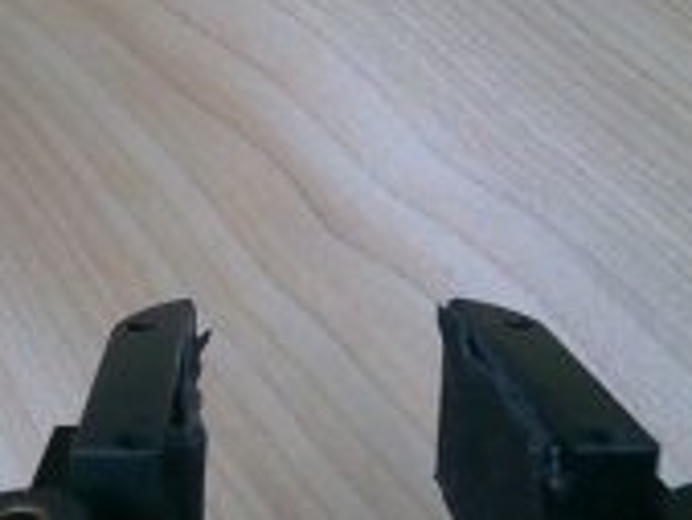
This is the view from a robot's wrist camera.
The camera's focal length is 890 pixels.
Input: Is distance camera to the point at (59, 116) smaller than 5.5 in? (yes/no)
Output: No
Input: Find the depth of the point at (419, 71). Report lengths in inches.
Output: 7.8 in
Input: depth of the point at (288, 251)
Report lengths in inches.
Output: 7.1 in
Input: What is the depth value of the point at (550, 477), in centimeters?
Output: 7.2 cm
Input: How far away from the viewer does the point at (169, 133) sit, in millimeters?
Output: 197 mm
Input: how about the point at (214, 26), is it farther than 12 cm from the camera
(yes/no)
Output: Yes
